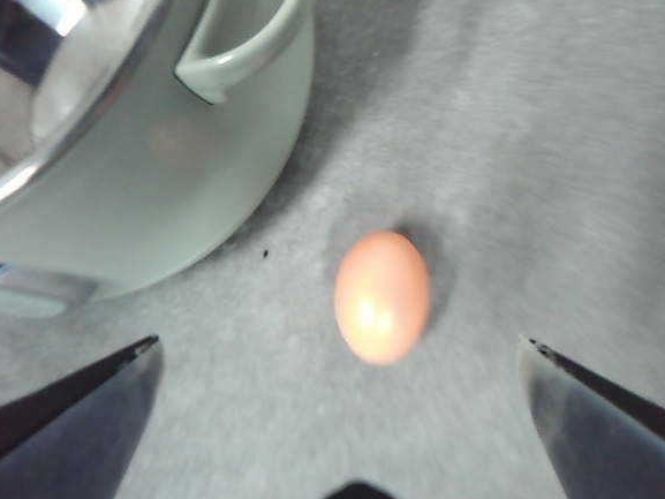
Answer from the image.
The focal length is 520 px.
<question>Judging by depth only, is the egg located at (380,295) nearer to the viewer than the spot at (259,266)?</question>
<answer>yep</answer>
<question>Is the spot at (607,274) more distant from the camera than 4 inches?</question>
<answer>yep</answer>
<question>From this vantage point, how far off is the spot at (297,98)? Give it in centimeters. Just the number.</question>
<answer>24.4</answer>
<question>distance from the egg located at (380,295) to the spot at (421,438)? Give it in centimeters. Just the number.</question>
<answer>7.4</answer>
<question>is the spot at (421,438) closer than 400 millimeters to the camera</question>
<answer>yep</answer>
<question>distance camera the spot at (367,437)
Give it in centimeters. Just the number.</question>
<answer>24.8</answer>
